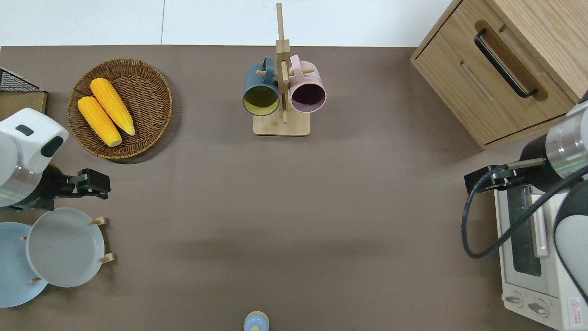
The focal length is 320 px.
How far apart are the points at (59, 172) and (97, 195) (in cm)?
9.1
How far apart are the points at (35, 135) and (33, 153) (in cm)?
2.6
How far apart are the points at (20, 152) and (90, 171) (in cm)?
11.6
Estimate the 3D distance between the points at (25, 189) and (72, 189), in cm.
9.6
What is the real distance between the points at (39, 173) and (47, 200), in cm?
6.1
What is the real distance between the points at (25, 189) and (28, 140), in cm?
6.1
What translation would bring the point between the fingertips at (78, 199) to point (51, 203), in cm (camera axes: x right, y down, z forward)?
-4.1, 0.5, -1.0
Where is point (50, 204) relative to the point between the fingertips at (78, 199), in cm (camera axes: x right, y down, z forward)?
-4.0, 0.6, -1.5
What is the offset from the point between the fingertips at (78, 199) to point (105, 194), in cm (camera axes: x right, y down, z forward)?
5.4, -1.1, -0.9
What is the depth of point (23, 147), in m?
0.392
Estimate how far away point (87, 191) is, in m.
0.525
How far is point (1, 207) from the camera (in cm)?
48.3
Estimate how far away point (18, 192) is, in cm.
39.2
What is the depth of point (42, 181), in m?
0.430
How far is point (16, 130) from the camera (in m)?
0.401
